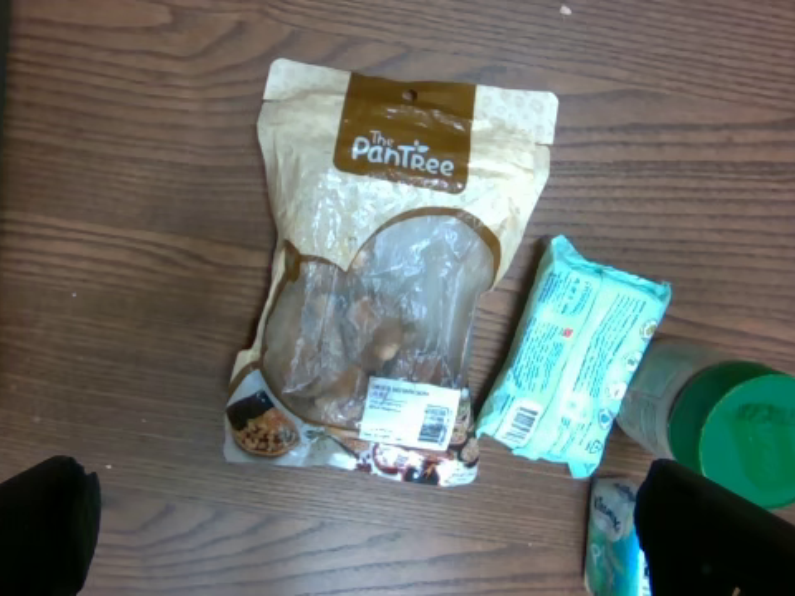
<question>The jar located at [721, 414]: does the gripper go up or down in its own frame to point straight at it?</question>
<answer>down</answer>
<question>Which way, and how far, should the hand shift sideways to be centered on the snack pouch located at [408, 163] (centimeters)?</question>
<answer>3.0 right</answer>
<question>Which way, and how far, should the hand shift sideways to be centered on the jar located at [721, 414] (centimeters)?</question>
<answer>16.9 right</answer>
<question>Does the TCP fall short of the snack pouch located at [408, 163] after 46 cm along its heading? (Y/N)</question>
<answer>N</answer>
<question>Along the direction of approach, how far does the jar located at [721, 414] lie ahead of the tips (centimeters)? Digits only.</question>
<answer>12.5</answer>
